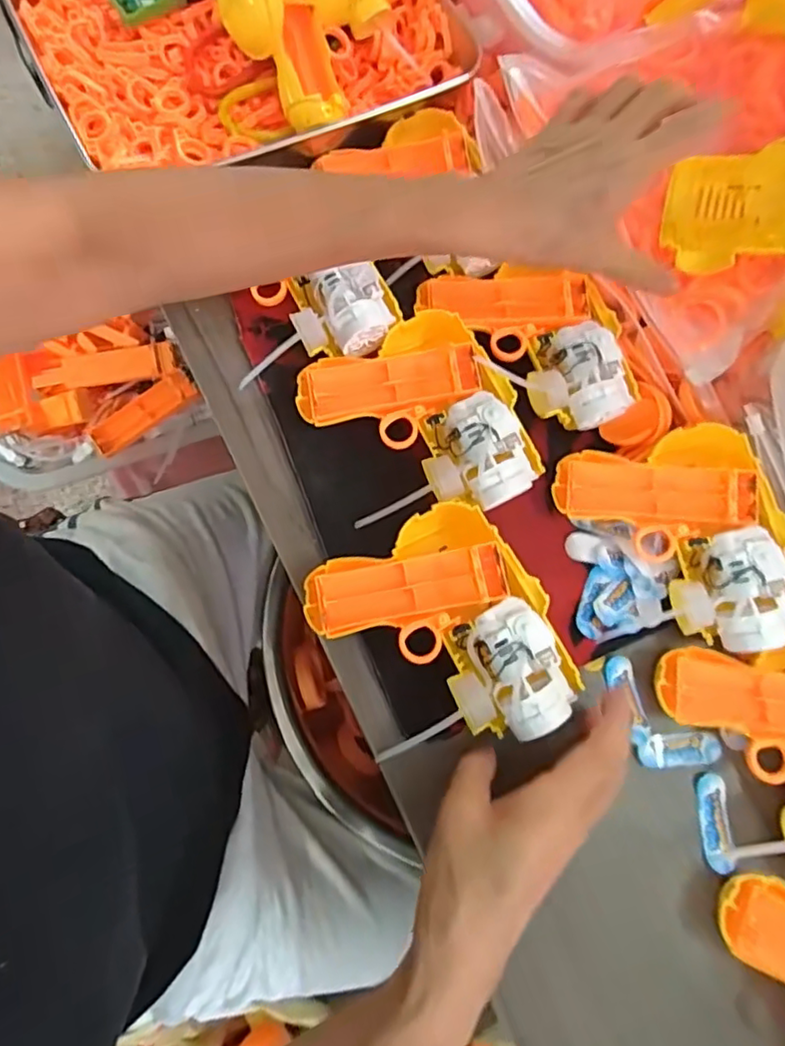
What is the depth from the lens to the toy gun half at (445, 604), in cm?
34.3
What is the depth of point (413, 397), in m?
0.367
